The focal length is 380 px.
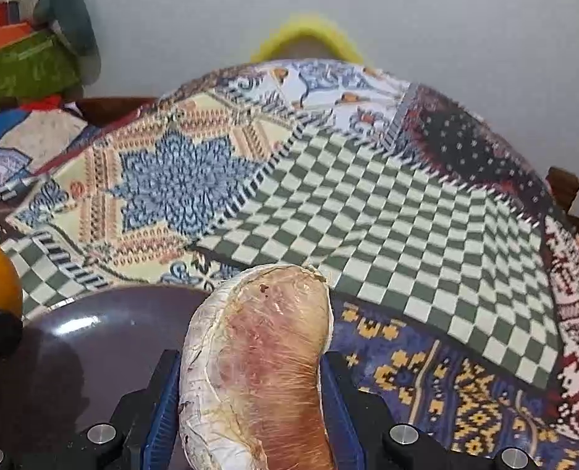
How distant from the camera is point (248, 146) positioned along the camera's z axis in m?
0.354

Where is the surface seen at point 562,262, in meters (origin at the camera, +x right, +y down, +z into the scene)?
(0.266, 0.019, 0.301)

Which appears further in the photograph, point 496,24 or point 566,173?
point 496,24

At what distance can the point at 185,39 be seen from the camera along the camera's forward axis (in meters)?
1.241

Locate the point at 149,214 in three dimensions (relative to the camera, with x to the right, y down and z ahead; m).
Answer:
(-0.109, -0.017, 0.287)

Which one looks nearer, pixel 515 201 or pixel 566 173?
pixel 515 201

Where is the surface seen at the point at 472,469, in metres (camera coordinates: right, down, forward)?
(0.042, 0.050, 0.066)

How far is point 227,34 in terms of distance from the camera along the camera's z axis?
3.945 ft

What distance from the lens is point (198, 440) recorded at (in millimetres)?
84

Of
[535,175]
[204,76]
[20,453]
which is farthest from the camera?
[204,76]

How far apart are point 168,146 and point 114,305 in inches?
7.72

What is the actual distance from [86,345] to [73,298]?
34 mm

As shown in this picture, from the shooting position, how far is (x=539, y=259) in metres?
0.289

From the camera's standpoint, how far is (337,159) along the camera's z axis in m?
0.349

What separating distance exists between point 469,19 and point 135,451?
1.290m

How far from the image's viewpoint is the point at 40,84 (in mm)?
1180

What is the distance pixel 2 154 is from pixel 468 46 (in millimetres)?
1321

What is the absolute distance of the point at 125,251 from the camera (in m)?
0.254

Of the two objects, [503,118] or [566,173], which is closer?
[566,173]

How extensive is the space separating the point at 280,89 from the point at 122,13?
48.55 inches

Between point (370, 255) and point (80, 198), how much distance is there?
241 millimetres

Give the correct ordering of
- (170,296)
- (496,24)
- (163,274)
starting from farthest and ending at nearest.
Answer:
1. (496,24)
2. (163,274)
3. (170,296)

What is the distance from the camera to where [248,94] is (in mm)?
393
